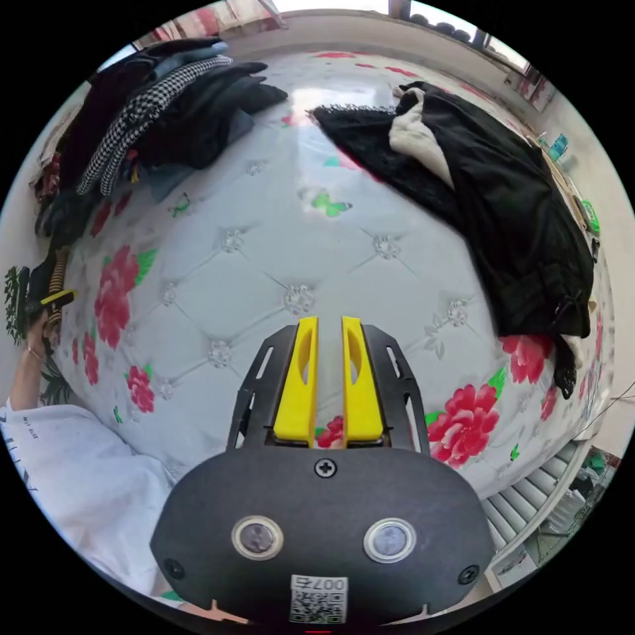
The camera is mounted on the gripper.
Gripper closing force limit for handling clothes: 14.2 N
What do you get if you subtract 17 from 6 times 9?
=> Subtracting 17 from 6 times 9 gives 37.
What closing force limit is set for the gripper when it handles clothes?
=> 14.2 N
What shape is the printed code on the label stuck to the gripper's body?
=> The printed code is square.
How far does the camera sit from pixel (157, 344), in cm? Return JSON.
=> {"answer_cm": 24.5}
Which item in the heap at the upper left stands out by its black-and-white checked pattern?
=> It is a folded piece of checked fabric, probably clothing.
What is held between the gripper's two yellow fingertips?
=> Nothing
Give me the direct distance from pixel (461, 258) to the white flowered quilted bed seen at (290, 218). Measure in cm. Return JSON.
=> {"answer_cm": 27.5}
